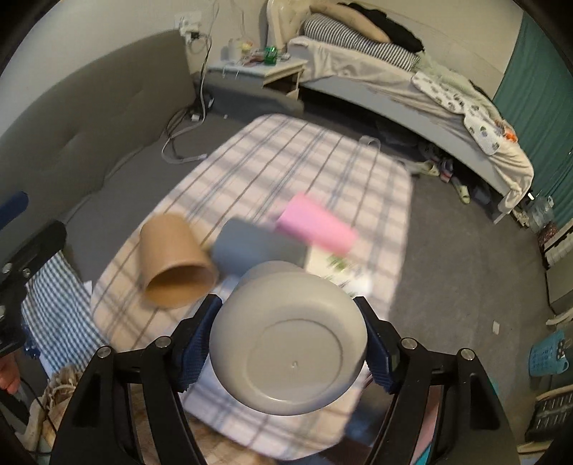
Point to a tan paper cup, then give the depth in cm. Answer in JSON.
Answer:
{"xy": [174, 261], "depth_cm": 19.3}

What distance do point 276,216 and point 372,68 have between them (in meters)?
1.336

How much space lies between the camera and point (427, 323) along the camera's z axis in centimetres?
77.3

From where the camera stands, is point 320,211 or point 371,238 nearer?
point 320,211

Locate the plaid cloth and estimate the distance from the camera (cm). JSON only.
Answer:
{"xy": [308, 161], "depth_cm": 41.7}

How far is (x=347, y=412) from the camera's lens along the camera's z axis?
200 millimetres

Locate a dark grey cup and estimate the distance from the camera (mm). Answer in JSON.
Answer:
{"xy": [256, 249], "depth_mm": 231}

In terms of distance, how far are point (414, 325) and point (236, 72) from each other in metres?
1.452

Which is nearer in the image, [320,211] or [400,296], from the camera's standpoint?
[320,211]

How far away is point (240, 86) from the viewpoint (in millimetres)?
748

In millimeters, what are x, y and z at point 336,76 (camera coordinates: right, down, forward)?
(327, -1067, 1112)

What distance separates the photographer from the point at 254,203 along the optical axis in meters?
0.348

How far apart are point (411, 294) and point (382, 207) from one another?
0.668 meters

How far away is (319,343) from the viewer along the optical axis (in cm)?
7.7

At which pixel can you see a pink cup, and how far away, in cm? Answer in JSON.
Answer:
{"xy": [317, 227], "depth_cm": 26.5}

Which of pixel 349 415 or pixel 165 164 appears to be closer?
pixel 349 415

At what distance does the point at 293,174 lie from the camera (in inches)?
15.44

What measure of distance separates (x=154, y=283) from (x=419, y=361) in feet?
0.899

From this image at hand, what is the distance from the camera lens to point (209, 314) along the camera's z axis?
9.2 centimetres

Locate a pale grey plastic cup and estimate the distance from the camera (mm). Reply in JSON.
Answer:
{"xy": [288, 352], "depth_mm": 76}

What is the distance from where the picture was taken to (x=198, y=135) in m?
0.752

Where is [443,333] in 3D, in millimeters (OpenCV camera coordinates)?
(718, 422, 746)
